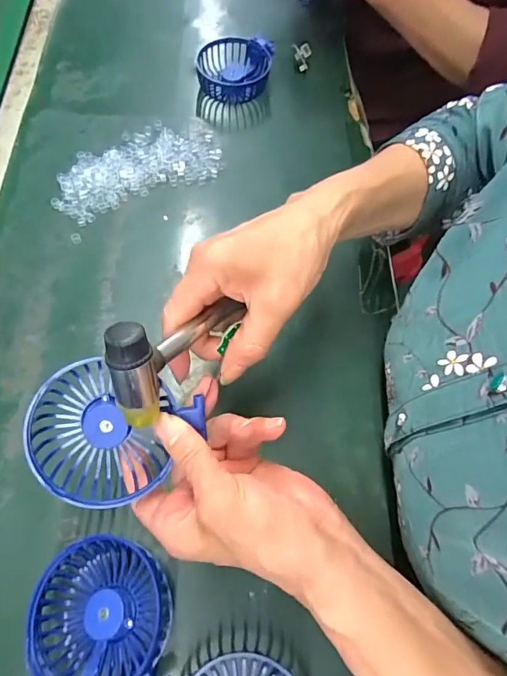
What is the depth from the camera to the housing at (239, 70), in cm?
54.5
